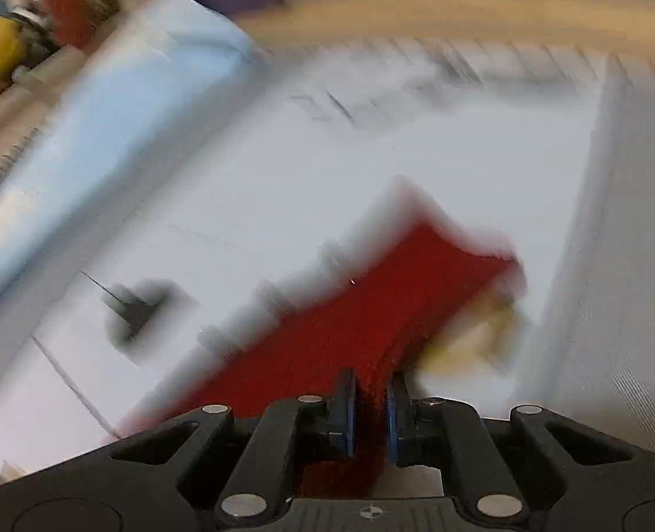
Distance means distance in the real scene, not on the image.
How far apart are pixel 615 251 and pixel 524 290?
60 millimetres

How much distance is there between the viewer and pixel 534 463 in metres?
0.068

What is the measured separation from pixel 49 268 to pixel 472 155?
1.369ft

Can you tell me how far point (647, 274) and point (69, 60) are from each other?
1198 mm

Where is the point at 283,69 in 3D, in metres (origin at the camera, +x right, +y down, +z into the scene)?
(-0.065, -0.267, 0.549)

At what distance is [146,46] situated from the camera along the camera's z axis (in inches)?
20.98

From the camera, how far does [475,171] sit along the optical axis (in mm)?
280

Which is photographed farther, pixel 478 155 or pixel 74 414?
pixel 478 155

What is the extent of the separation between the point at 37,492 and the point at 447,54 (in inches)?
20.02

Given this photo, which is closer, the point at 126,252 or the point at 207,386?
the point at 207,386

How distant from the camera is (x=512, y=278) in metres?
0.208

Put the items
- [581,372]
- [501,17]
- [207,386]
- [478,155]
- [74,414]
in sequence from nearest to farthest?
[581,372] → [207,386] → [74,414] → [478,155] → [501,17]

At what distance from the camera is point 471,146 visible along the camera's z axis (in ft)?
0.985

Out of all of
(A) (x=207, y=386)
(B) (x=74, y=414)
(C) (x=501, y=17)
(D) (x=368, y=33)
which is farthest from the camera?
(D) (x=368, y=33)

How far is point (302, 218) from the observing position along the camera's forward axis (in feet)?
0.988

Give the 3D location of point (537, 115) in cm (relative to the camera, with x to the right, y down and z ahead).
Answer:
(16.5, -12.3, 30.6)

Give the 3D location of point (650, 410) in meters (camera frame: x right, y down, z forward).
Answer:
(0.134, 0.061, 0.138)

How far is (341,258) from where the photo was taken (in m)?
0.261

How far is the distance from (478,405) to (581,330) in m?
0.062

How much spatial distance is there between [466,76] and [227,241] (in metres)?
0.278

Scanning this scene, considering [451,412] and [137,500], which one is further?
[451,412]

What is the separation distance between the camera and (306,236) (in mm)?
286

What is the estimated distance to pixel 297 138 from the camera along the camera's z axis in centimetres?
39.2
